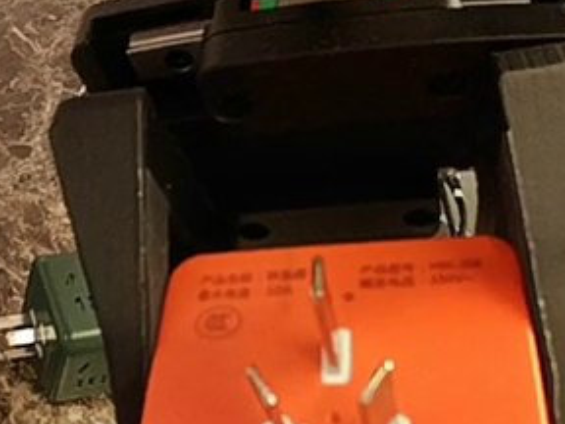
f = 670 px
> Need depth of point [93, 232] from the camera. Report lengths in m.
0.120 m
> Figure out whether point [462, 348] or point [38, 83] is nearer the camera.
point [462, 348]
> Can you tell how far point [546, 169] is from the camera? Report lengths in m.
0.106 m
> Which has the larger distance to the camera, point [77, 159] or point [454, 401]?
point [77, 159]
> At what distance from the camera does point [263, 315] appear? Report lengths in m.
0.107 m
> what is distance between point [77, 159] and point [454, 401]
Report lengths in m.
0.082 m
